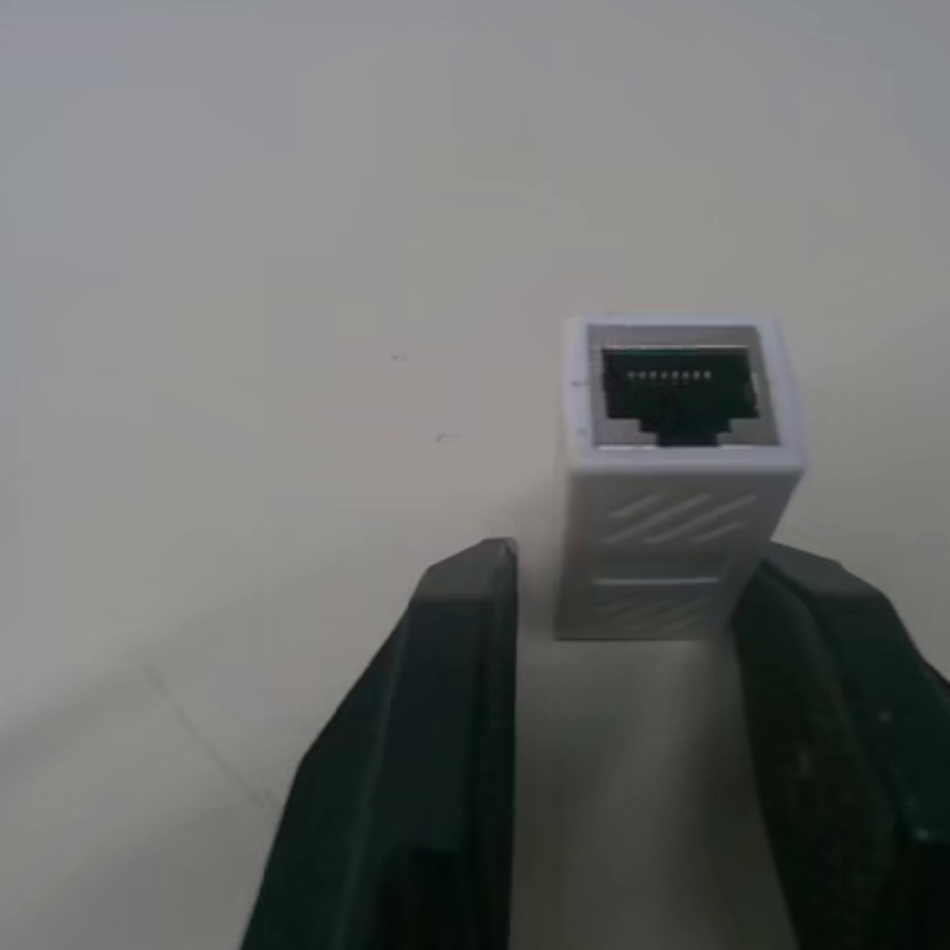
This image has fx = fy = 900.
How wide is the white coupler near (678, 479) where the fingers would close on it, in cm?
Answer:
Approx. 2.0 centimeters.
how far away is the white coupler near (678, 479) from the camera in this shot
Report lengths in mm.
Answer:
Approx. 79 millimeters.
